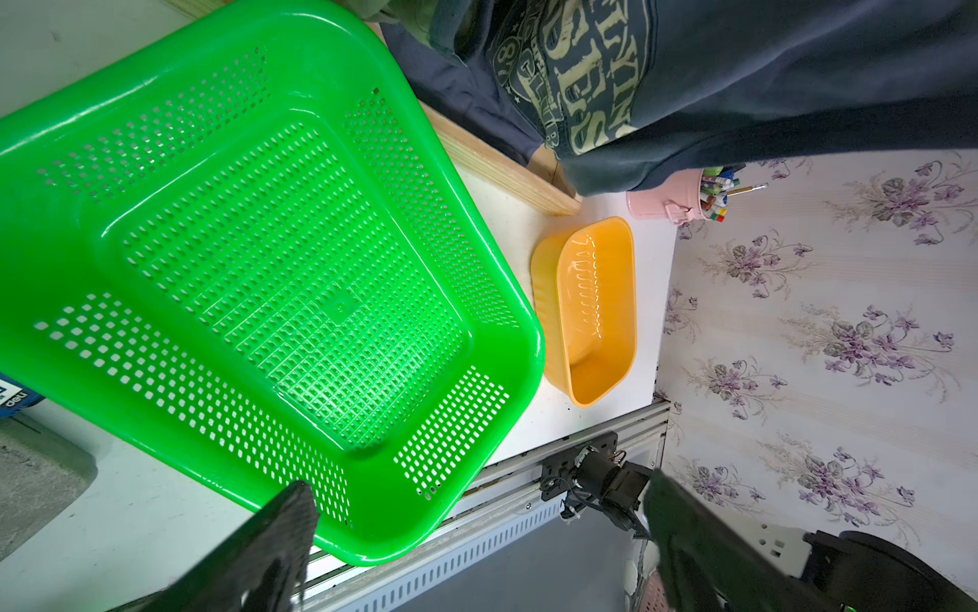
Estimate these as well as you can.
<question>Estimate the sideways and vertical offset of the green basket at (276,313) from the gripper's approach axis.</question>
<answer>left 18 cm; down 6 cm</answer>
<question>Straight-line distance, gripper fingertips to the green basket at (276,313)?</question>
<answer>28 cm</answer>
